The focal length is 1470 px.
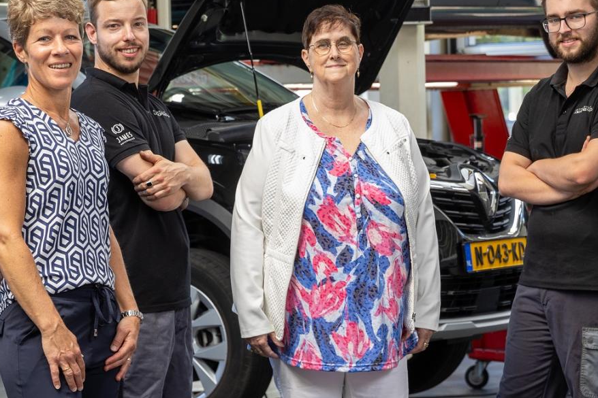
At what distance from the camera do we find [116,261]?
11.5 ft

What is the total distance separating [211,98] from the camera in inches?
251

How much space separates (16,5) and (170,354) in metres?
1.06

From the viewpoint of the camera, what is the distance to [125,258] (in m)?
3.84

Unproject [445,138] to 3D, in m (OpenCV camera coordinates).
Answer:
(1.64, -0.68, 16.34)

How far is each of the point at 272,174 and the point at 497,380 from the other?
441 cm

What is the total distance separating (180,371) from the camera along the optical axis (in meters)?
4.05

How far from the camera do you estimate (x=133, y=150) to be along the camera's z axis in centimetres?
381

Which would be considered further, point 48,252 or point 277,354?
point 277,354

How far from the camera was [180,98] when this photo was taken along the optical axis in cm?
632

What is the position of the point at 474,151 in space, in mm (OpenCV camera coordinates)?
(787, -214, 6582)

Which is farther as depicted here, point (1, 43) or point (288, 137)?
point (1, 43)

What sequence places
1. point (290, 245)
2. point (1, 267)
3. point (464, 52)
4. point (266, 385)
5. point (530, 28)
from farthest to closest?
point (464, 52) → point (530, 28) → point (266, 385) → point (290, 245) → point (1, 267)

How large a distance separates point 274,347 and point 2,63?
2799 mm

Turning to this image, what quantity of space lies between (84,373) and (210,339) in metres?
2.78

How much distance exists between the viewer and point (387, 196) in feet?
13.5

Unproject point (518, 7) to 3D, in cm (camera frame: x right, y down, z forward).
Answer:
(162, -142, 1081)

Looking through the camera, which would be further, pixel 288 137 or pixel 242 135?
pixel 242 135

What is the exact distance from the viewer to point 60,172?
129 inches

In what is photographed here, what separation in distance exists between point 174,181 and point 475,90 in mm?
6314

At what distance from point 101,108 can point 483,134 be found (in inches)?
249

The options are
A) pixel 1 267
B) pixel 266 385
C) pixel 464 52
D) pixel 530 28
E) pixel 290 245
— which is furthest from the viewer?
pixel 464 52

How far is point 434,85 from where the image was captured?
9532 millimetres
